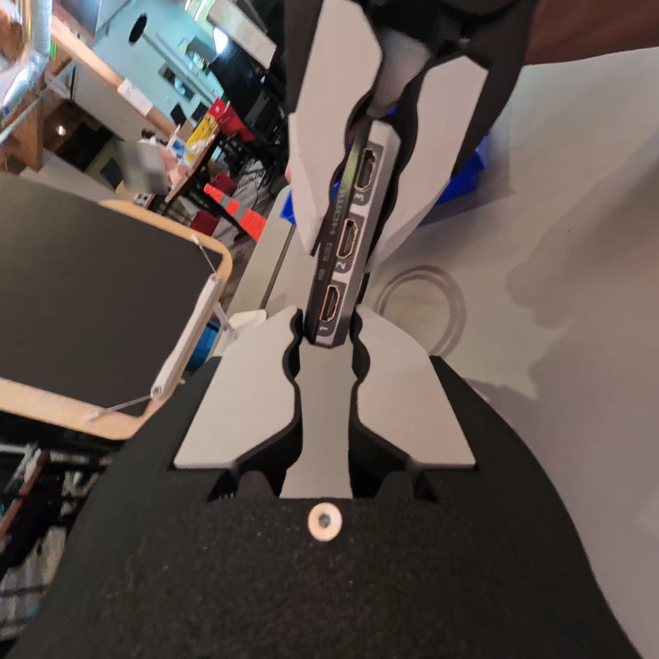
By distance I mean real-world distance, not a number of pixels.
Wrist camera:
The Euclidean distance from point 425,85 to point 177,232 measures 470mm.
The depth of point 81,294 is 406mm.
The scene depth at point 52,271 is 407mm.
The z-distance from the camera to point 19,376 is 362mm.
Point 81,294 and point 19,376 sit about 128mm from each other.
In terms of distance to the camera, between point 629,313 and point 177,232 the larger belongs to point 177,232.
